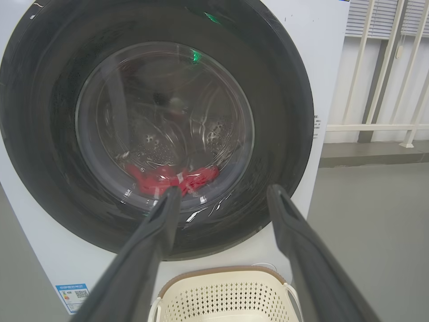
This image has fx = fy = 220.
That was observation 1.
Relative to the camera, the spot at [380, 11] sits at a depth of 46.7 in.
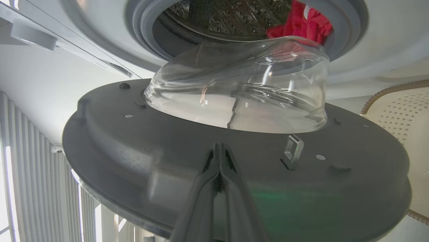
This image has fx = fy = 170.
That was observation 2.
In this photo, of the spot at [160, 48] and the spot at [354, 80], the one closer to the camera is the spot at [160, 48].
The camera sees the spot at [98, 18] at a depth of 7.6 in.
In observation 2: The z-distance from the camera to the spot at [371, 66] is 11.1 in.
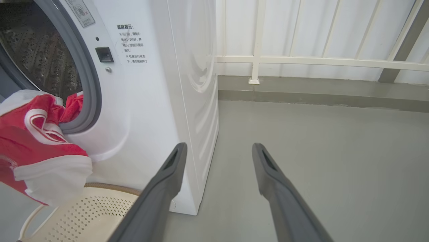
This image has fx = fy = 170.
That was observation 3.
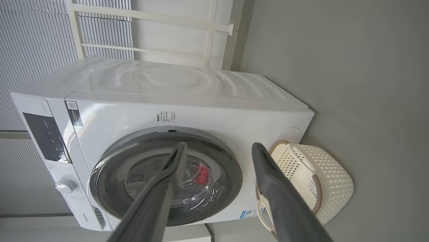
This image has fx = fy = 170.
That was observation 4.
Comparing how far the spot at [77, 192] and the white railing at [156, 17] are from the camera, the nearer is the spot at [77, 192].
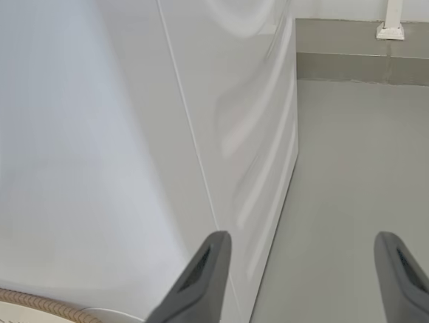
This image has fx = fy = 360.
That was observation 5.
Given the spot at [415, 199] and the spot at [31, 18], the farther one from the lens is the spot at [415, 199].
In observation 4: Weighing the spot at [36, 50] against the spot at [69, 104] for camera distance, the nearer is the spot at [69, 104].
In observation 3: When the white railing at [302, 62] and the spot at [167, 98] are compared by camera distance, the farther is the white railing at [302, 62].
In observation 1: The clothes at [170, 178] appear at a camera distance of 19.7 in.
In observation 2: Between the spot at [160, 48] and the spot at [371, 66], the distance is 14.5 in.
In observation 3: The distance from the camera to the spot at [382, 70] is 42.9 in.
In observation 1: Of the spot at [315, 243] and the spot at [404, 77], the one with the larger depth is the spot at [404, 77].
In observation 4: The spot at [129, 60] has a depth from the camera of 28.4 in.
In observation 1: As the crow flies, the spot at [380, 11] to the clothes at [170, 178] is 60.4 in.
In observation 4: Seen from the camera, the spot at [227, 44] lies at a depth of 49.9 in.
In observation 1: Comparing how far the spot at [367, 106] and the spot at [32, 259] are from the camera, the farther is the spot at [367, 106].
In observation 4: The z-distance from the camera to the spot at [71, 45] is 46.8 in.
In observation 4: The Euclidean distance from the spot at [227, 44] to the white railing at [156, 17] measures 21.1 in.
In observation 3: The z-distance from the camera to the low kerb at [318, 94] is 39.4 in.
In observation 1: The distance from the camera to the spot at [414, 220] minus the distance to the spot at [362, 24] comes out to -13.9 in.
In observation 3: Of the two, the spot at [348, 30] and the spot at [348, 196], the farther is the spot at [348, 30].
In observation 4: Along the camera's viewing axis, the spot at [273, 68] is 31.9 in out.
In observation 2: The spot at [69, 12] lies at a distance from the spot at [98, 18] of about 1.1 in.
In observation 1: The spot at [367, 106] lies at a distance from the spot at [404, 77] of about 10.7 in.
